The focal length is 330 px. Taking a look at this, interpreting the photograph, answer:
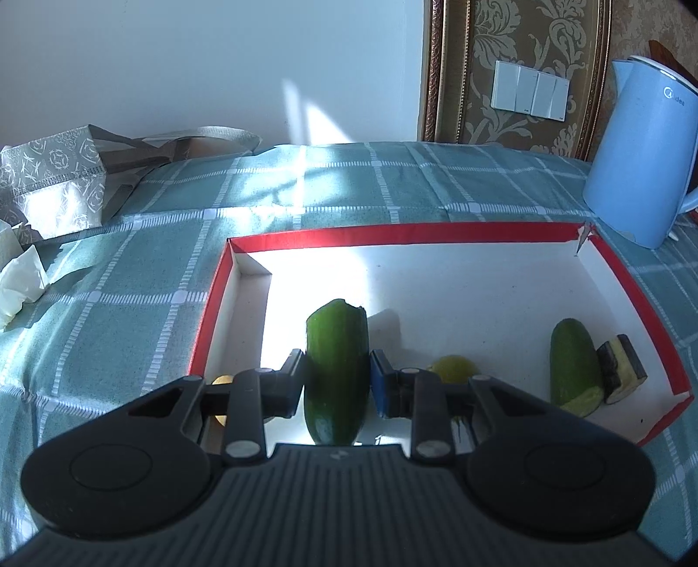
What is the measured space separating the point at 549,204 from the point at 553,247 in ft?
0.384

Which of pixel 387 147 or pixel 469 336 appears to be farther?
pixel 387 147

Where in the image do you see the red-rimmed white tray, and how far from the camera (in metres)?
[436, 233], 0.234 metres

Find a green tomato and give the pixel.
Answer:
(452, 369)

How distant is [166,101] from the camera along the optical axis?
48.0 centimetres

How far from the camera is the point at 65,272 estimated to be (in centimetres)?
24.6

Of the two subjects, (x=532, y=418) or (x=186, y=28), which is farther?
(x=186, y=28)

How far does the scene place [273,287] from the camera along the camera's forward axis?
0.230m

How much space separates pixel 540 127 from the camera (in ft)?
1.575

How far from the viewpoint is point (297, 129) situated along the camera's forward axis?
1.844ft

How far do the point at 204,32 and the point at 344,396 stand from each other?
0.587m

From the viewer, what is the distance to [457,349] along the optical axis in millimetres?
188

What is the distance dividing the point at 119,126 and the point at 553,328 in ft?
2.417

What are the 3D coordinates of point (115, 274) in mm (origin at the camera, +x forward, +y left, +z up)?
(243, 200, 1)

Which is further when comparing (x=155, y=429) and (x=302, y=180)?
(x=302, y=180)

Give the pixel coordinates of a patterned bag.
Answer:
[57, 183]

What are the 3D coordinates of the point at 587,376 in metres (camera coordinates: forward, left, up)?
(0.134, -0.137, -0.055)

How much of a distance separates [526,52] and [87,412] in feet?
2.338

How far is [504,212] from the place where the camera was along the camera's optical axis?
30.4 centimetres

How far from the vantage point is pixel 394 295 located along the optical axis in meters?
0.221
